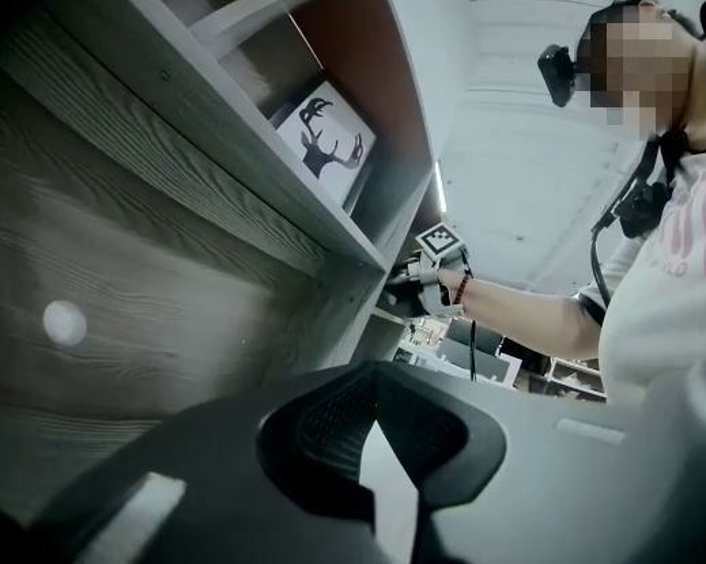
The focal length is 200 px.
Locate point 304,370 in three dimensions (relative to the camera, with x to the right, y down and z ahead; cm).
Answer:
(-7.9, 14.2, 31.8)

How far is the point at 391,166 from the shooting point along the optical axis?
0.341 metres

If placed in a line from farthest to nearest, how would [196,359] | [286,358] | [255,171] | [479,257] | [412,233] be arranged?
1. [479,257]
2. [412,233]
3. [286,358]
4. [196,359]
5. [255,171]

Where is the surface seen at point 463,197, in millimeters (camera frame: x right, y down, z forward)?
(1492, -1137, 2416)

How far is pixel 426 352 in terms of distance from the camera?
7.299 ft

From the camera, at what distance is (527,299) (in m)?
0.256

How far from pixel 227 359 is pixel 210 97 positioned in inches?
12.63

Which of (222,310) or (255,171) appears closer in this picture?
(255,171)

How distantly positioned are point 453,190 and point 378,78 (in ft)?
8.951

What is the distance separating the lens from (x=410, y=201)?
1.040 feet

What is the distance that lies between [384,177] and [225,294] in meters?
0.328

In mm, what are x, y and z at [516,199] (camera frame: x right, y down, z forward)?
(1956, -971, 1910)

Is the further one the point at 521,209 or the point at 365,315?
the point at 521,209

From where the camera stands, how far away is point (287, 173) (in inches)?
5.06

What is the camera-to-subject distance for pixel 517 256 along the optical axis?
292.0 cm

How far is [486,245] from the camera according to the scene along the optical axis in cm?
313.9

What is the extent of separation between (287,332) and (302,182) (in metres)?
0.282

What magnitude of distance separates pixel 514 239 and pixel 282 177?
3574mm

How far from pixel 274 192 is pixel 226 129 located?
0.080m

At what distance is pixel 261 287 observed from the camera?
0.295 metres

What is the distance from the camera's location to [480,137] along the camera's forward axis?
1480mm

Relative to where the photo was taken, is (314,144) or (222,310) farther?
(222,310)

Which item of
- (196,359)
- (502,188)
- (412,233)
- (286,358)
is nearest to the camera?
(196,359)
